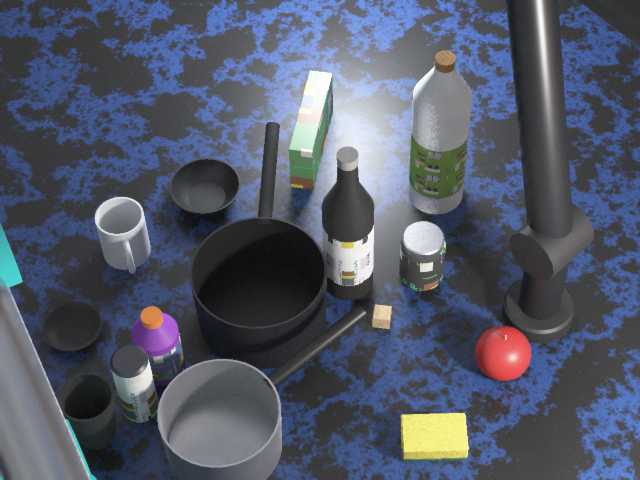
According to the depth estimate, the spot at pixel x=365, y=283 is 206 cm from the camera.
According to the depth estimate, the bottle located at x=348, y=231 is 194 cm from the camera.
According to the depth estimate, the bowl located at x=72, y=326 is 206 cm from the camera.
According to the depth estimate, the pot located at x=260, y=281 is 210 cm from the camera.
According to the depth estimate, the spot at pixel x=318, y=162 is 222 cm from the camera.
